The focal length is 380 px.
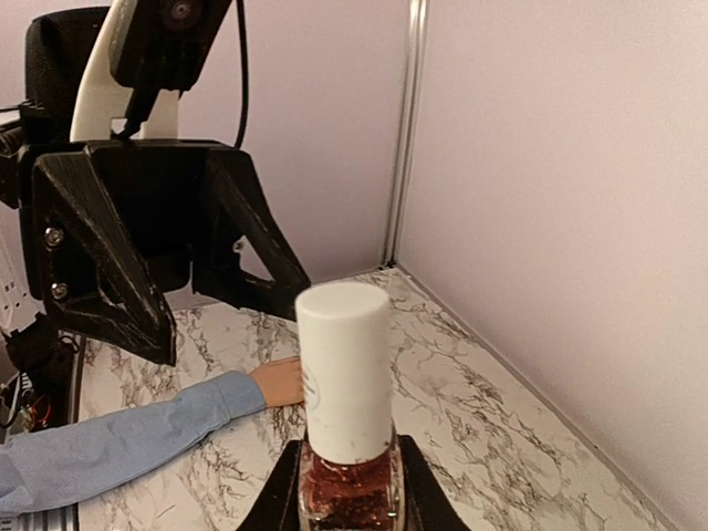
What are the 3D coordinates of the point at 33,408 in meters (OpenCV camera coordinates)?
(-0.476, 0.224, 0.420)

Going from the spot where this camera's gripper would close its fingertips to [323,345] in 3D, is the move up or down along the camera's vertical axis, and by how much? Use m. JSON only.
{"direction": "up", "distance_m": 0.039}

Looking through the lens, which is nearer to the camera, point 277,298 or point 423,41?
point 277,298

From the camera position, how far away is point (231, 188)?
0.139 meters

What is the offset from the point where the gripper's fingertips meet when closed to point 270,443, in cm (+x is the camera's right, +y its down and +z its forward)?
(-10.2, 19.4, 38.0)

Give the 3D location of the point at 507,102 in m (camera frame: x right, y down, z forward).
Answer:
(0.279, -0.274, 0.574)

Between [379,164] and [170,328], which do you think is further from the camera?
[379,164]

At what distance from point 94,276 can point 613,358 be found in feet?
2.010

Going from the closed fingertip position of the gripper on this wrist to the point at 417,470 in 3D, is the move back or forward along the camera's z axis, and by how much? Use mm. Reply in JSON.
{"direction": "back", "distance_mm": 19}

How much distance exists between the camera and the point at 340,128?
30.12 inches

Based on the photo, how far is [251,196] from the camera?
139 mm

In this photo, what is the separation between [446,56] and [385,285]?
508 millimetres

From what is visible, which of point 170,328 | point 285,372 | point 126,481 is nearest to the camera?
point 170,328

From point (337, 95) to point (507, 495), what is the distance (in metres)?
0.756

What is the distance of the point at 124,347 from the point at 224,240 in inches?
2.76

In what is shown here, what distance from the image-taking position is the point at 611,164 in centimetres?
42.9

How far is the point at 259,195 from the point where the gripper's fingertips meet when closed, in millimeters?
97

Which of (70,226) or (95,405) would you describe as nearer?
(70,226)

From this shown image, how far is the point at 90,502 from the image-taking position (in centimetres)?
34.0

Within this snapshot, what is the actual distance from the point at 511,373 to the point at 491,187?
33.7 centimetres

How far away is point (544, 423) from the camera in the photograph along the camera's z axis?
515mm

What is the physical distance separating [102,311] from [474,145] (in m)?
0.689

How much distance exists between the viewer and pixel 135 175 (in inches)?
5.13

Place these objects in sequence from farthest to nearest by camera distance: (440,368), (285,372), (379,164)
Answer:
1. (379,164)
2. (440,368)
3. (285,372)

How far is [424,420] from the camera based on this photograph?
525 mm

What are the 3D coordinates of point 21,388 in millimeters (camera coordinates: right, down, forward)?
(-522, 204, 439)

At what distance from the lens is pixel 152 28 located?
0.103 metres
